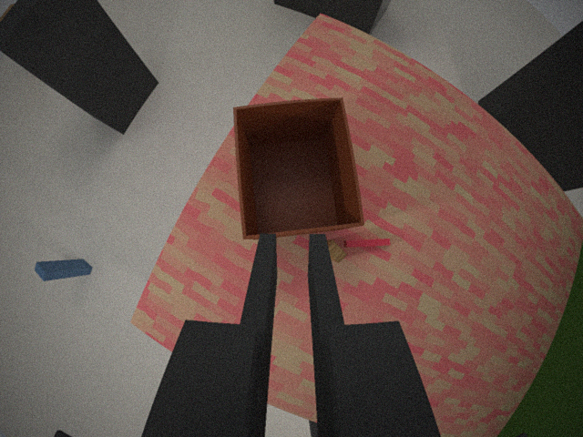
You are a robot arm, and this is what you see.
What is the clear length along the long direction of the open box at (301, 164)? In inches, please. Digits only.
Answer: 6.7
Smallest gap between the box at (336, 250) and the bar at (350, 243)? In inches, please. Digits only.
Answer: 0.5
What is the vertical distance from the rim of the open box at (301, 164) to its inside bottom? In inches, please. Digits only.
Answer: 5.9
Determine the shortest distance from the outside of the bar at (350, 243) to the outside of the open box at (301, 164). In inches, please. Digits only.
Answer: 0.8
